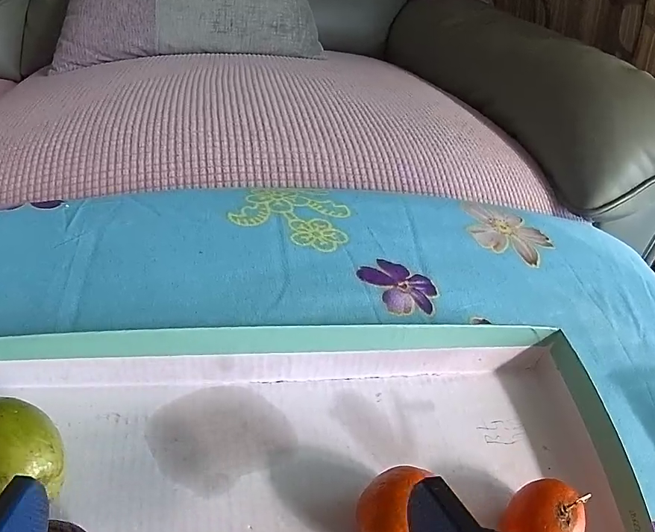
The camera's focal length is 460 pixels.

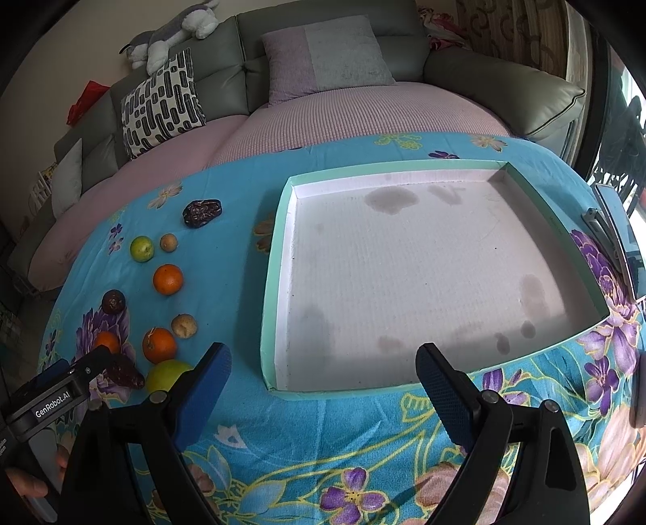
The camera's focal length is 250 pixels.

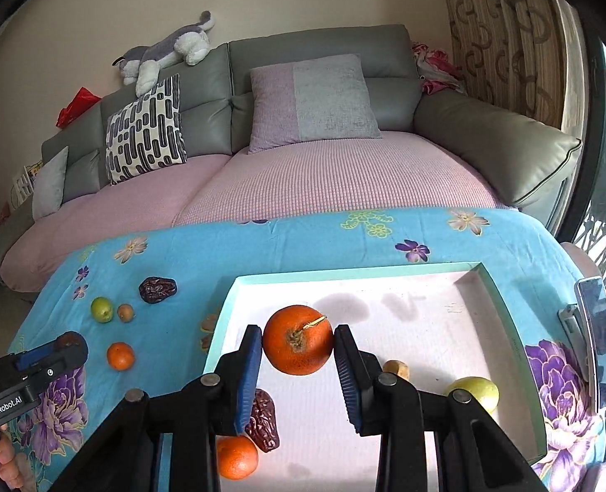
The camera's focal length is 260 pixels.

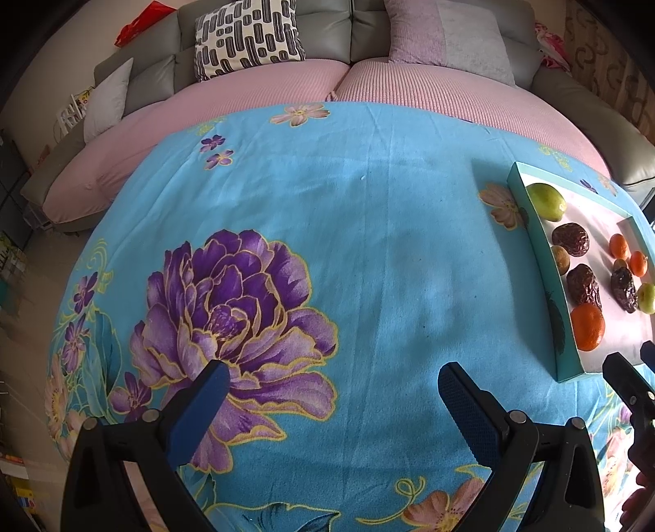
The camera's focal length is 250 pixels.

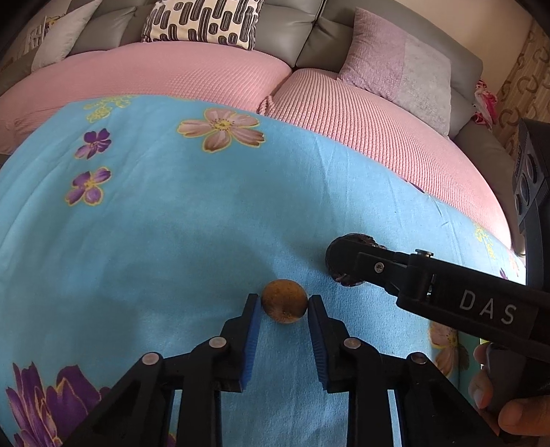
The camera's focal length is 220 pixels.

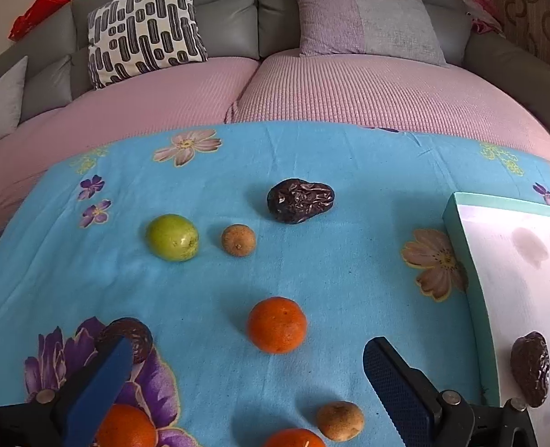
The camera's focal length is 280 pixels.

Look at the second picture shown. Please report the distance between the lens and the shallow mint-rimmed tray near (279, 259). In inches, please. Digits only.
8.2
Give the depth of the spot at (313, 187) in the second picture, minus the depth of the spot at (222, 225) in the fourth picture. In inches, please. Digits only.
2.5
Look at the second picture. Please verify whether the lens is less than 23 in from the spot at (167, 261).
Yes
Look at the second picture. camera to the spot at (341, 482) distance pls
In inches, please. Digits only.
4.6
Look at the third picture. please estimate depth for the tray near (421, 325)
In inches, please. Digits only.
9.0
